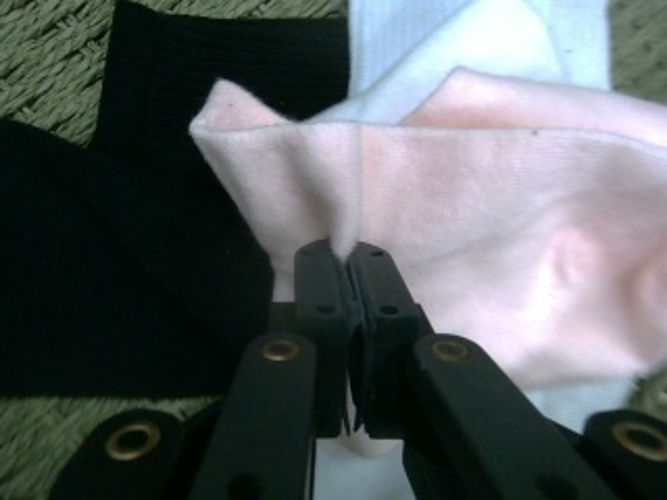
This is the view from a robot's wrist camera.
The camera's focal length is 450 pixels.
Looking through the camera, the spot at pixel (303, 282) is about 3.5 in away.
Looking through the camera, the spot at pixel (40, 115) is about 5.2 in away.
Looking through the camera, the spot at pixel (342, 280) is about 3.7 in away.
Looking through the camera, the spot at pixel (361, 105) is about 5.0 in away.
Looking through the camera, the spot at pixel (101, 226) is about 4.6 in away.
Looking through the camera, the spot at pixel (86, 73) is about 5.3 in away.
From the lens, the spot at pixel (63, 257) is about 4.7 in away.
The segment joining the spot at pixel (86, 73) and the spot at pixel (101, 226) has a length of 2.2 in.
